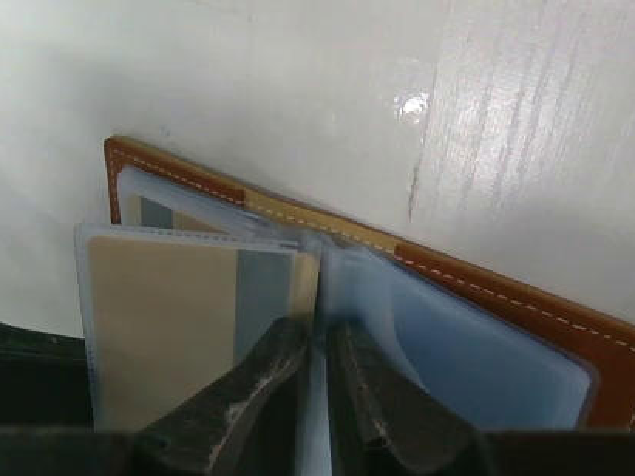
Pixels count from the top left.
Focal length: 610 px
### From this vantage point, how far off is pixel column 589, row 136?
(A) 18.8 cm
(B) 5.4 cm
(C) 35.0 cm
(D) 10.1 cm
D

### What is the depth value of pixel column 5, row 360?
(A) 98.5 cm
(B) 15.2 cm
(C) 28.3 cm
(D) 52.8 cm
B

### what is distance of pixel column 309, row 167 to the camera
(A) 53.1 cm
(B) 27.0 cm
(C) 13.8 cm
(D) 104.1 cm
C

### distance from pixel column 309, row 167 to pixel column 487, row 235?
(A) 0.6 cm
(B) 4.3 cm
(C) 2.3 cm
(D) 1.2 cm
B

